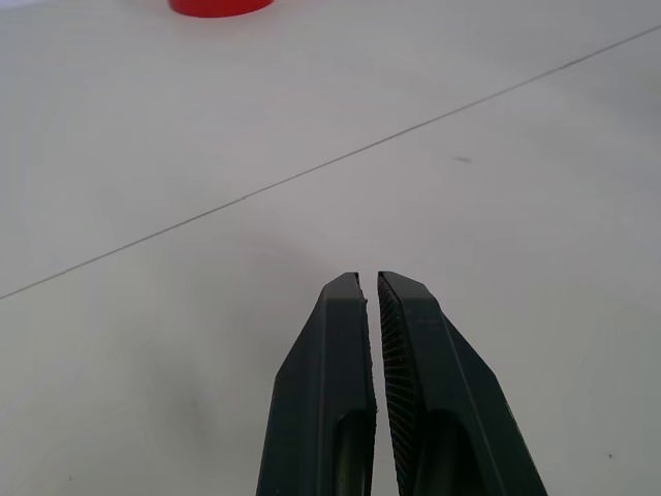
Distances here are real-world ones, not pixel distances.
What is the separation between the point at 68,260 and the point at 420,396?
0.187m

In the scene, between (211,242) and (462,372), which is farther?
(211,242)

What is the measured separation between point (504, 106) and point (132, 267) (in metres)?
0.234

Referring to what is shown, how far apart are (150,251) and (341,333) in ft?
0.490

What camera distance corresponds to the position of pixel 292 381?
0.211ft

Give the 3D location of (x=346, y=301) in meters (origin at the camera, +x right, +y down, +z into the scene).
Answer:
(0.003, 0.010, 0.077)

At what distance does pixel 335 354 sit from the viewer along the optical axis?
0.064 meters

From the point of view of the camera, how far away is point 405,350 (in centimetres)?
6.7

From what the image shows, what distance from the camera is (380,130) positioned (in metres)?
0.242

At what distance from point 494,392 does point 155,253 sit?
0.166 metres

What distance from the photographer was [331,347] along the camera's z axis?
6.6 centimetres

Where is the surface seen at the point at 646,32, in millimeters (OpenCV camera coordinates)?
(250, -172, 318)

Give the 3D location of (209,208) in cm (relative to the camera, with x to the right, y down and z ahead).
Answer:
(-6.1, -2.1, 20.5)

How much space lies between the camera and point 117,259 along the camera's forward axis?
188 mm

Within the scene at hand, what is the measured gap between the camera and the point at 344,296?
7.9 cm

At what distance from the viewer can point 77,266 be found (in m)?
0.187

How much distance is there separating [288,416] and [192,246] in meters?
0.144

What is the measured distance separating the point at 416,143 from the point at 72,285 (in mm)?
190

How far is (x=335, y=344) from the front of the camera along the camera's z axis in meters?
0.066

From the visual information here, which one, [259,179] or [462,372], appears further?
[259,179]
